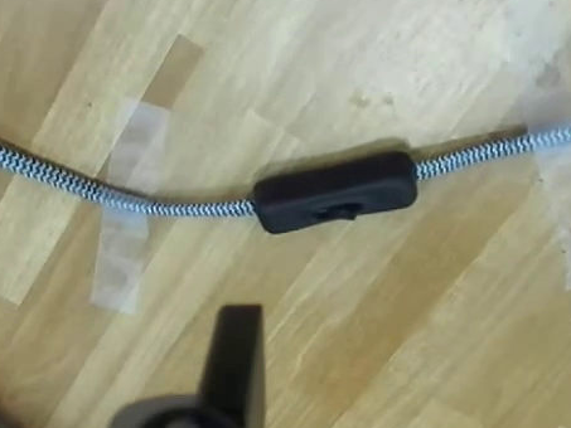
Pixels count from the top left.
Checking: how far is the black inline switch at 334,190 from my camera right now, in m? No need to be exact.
Around 0.32 m.
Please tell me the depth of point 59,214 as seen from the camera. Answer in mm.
Around 359 mm.
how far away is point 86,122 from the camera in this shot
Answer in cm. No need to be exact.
Around 34 cm.
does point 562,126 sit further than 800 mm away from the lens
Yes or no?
No.
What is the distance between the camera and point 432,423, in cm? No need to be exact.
Around 39 cm.
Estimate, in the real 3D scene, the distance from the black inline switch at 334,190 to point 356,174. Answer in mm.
Around 9 mm.
